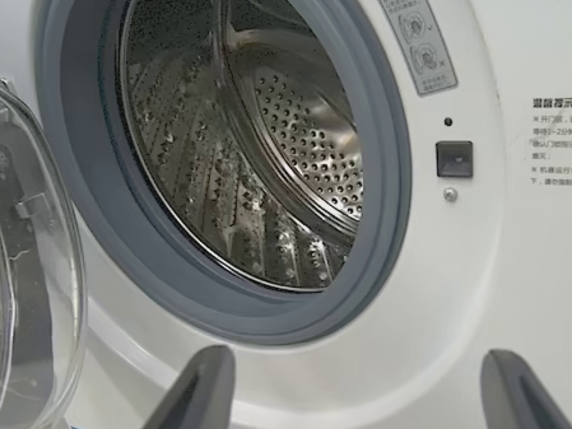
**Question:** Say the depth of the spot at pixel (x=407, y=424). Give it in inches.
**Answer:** The depth is 17.1 inches.

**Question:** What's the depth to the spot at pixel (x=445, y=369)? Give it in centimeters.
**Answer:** 39.9 centimeters or so.

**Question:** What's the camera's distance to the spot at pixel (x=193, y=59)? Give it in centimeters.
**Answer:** I'd estimate 67.0 centimeters.

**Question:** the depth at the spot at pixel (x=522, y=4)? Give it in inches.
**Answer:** Around 11.5 inches.

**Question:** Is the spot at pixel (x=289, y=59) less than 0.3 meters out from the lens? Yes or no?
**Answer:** no

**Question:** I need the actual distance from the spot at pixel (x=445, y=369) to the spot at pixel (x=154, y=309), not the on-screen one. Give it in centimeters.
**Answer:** Around 28.2 centimeters, point to point.

